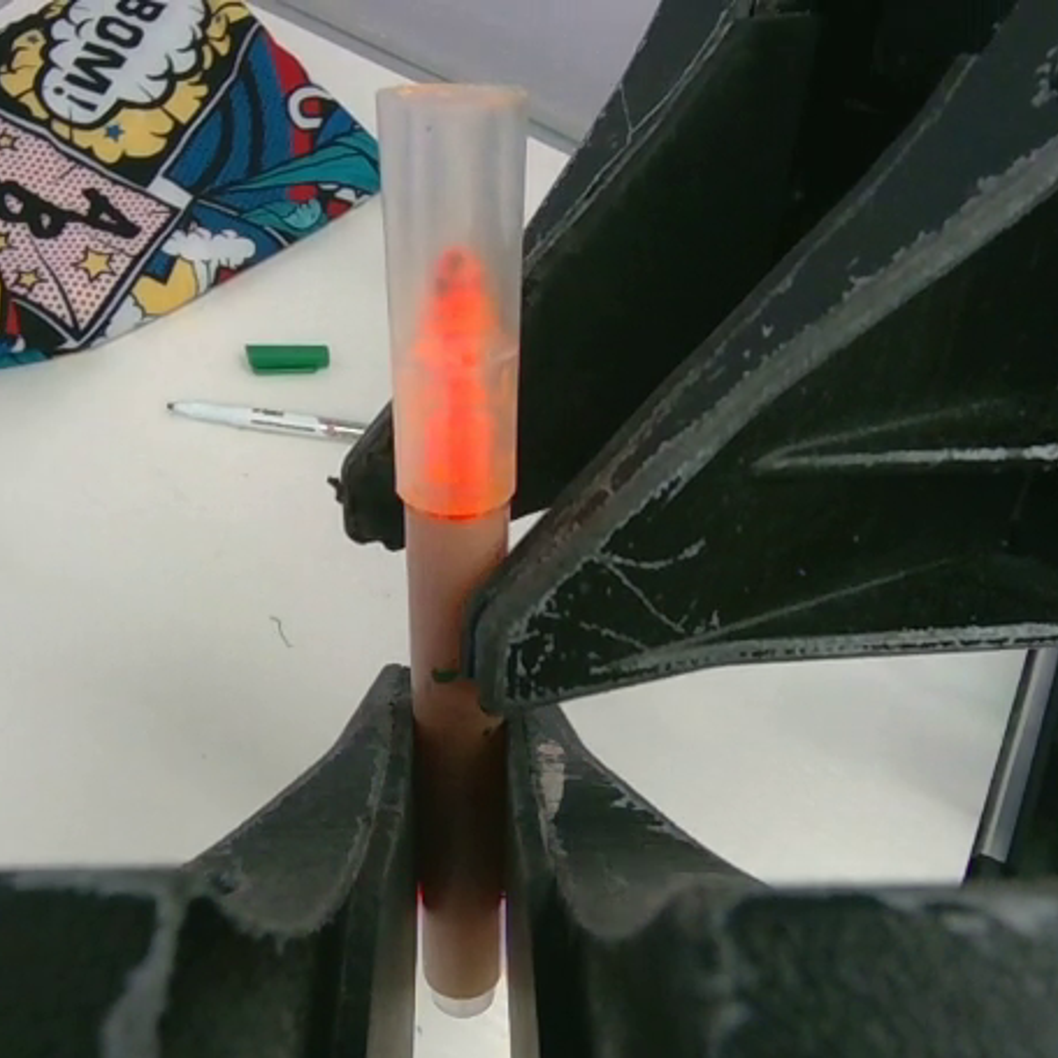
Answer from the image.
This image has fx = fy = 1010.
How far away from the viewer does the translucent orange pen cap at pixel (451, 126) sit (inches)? 3.1 inches
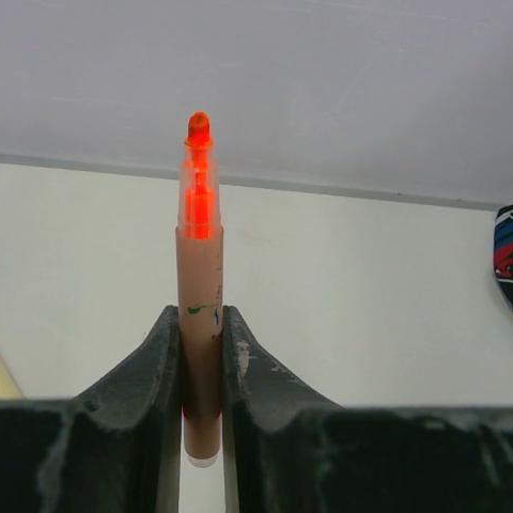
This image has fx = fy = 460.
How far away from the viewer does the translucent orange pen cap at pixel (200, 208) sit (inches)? 3.9 inches
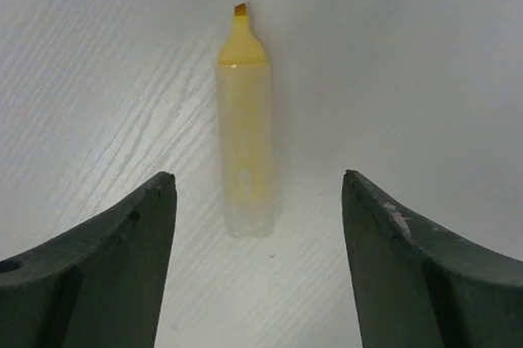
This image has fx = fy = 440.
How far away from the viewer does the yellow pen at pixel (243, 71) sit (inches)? 7.3 inches
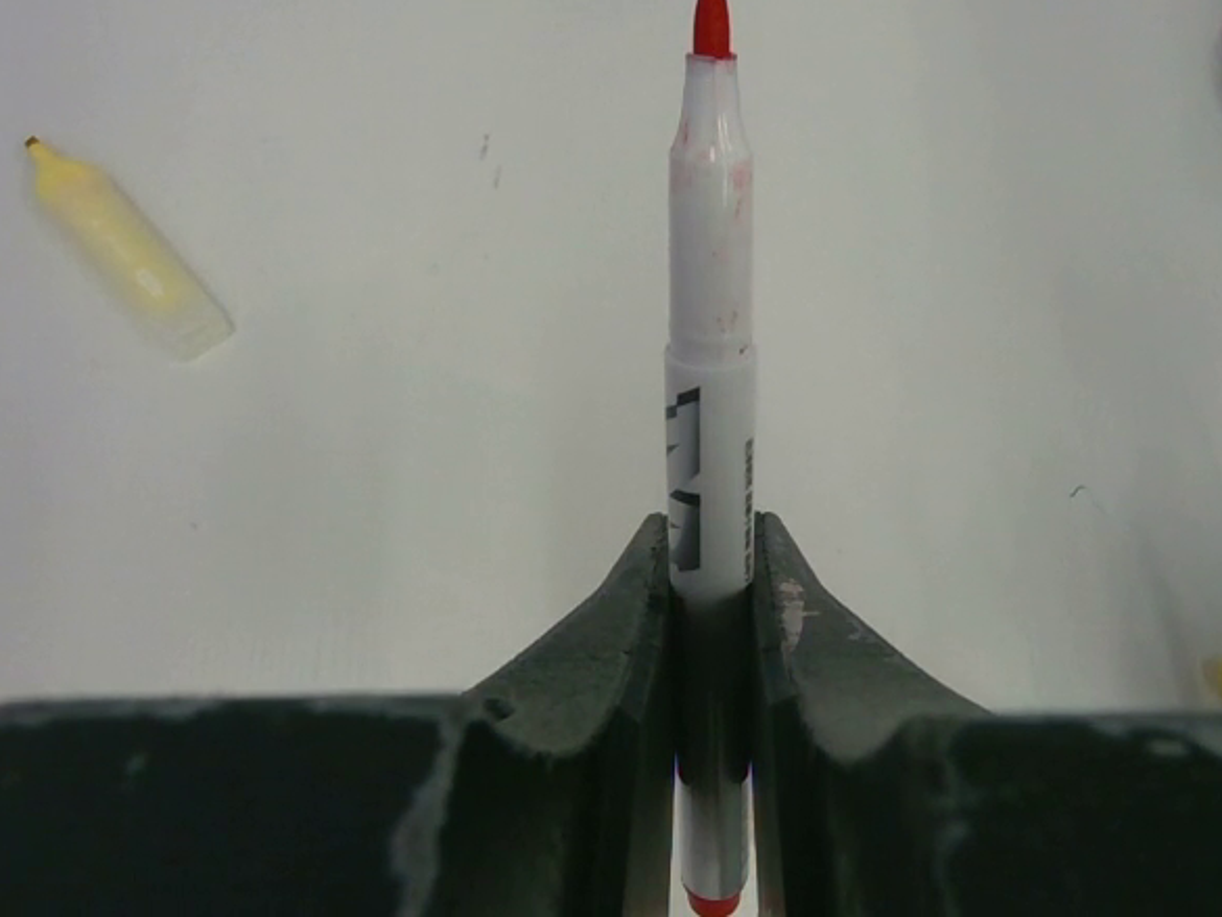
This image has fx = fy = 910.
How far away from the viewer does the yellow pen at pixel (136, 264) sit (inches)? 12.8 inches
